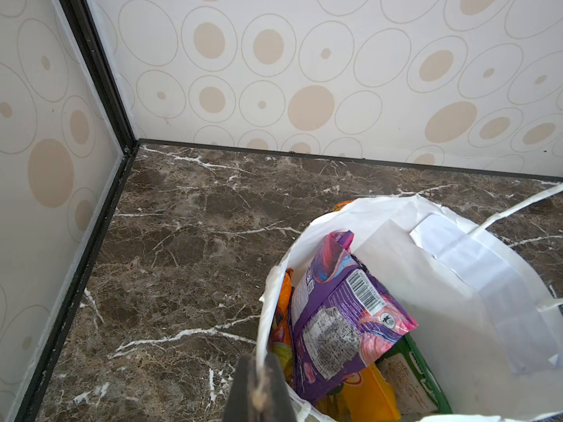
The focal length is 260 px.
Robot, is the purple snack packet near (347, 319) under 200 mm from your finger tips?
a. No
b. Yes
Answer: b.
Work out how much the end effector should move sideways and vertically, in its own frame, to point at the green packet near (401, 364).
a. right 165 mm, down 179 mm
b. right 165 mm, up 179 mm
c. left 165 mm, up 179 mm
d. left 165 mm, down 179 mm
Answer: a.
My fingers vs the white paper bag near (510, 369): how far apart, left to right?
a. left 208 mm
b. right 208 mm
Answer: b.
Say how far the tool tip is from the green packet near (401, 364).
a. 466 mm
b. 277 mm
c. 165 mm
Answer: b.
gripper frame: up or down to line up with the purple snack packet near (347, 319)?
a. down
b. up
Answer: a.
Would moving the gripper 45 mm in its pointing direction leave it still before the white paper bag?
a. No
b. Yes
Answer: b.
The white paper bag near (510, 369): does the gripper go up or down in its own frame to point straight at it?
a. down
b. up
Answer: a.
